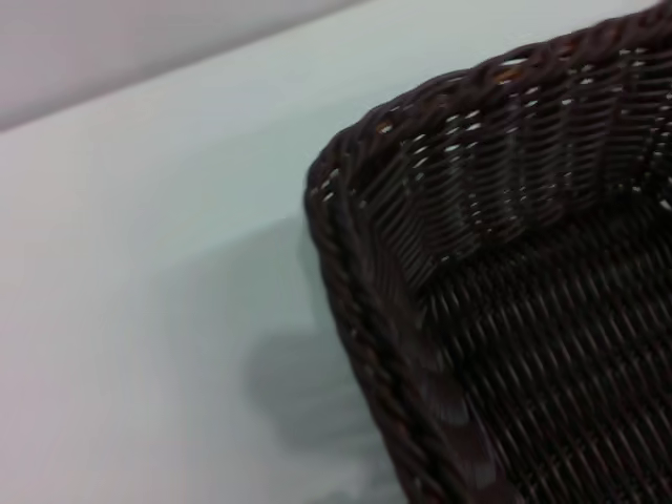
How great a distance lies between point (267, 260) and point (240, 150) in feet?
0.246

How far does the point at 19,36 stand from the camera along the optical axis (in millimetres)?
357

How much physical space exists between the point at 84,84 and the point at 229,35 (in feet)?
0.309

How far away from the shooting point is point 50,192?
1.194ft

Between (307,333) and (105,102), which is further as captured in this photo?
(105,102)

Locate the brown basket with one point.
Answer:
(494, 264)

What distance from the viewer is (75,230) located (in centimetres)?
35.0

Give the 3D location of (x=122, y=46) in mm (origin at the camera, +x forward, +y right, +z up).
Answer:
(386, -124, 125)

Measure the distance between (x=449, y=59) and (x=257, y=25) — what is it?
0.123 m

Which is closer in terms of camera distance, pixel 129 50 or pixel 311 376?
pixel 311 376

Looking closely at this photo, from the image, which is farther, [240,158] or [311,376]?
[240,158]

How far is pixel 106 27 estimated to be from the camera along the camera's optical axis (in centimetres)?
37.4

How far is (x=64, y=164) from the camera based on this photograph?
0.373 m

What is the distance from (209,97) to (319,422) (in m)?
0.210

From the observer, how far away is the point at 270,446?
0.282m

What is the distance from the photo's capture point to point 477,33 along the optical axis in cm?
38.7

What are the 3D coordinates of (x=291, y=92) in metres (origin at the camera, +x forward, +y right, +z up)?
(0.382, -0.022, 0.096)

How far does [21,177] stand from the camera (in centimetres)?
37.1
